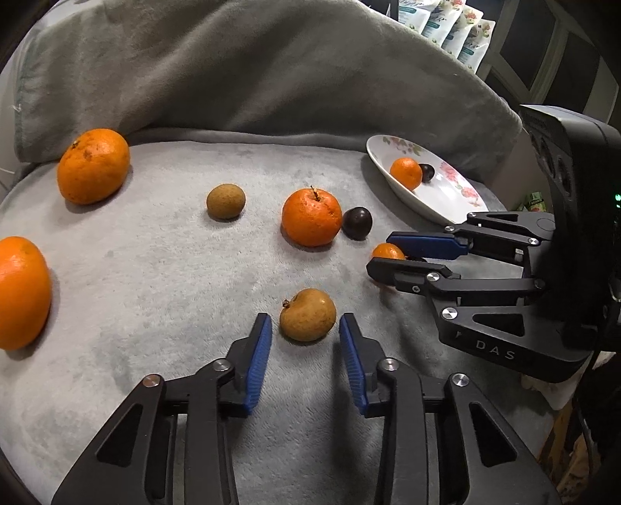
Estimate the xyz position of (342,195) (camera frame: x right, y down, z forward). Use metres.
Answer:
(0.033, -0.057, 0.211)

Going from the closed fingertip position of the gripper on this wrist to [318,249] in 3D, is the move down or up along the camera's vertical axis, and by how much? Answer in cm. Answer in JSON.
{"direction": "up", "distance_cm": 4.1}

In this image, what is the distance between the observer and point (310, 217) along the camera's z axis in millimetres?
146

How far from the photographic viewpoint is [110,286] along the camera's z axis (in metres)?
0.11

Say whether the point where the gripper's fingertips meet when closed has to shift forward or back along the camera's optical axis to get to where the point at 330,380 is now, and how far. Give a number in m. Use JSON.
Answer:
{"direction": "back", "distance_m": 0.019}

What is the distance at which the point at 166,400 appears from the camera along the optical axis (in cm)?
6.1

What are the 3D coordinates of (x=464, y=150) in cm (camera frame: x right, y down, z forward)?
(28.5, -19.3, 32.7)

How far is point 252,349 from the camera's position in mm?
89

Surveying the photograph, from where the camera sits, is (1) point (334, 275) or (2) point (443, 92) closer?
(1) point (334, 275)

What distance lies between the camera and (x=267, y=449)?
0.08 m

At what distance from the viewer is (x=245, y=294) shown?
0.13 metres

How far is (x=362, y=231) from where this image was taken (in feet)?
0.58

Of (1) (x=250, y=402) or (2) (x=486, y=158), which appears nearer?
(1) (x=250, y=402)

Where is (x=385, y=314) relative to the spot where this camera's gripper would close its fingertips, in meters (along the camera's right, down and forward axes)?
(0.052, 0.002, 0.015)

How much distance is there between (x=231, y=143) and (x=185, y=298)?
18.2 centimetres

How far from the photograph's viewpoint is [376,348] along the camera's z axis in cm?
9.0

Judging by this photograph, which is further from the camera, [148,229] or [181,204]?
[181,204]

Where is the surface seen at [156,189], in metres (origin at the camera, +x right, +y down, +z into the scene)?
(-0.122, -0.056, 0.161)

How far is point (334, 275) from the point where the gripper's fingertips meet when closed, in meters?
0.04

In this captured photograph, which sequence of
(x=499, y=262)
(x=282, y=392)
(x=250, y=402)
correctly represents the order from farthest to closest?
(x=499, y=262), (x=282, y=392), (x=250, y=402)

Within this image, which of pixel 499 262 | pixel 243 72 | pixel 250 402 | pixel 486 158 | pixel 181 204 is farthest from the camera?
pixel 486 158

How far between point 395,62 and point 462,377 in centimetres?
30.4

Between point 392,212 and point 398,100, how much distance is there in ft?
0.54

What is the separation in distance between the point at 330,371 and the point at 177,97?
10.61 inches

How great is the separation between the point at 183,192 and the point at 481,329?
20.9 cm

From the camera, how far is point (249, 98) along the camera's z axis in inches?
8.39

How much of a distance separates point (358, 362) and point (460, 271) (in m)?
0.17
